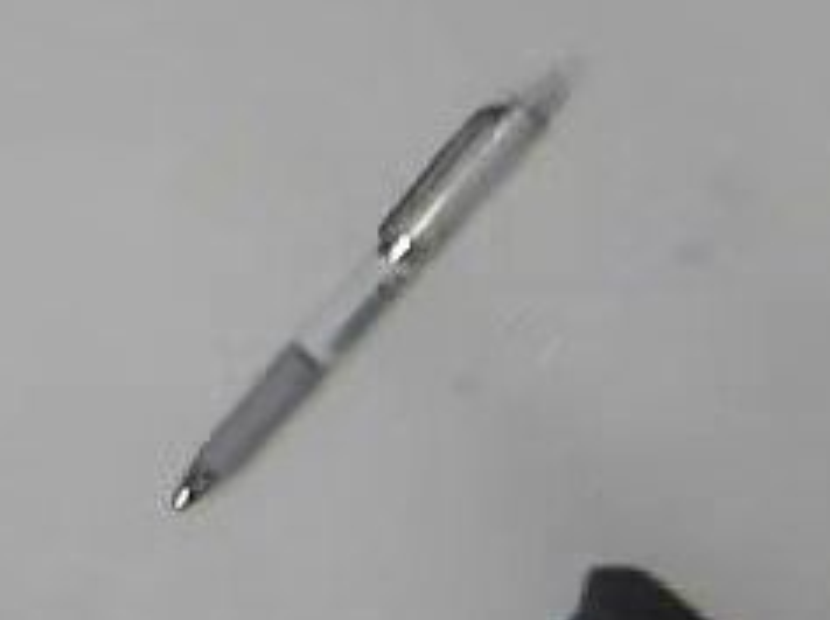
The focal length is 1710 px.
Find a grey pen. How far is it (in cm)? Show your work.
Position in the image: (499, 134)
Endpoints: (171, 505), (553, 71)
Span in pixels = sqrt((553 - 171)^2 + (505 - 71)^2) = 578 px
Actual span ≈ 14.8 cm
Depth = focal length * actual span / span in pixels = 1710 * 14.8 / 578 = 43.8 cm
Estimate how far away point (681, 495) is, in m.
0.410
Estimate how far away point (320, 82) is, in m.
0.452
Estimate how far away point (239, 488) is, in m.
0.449
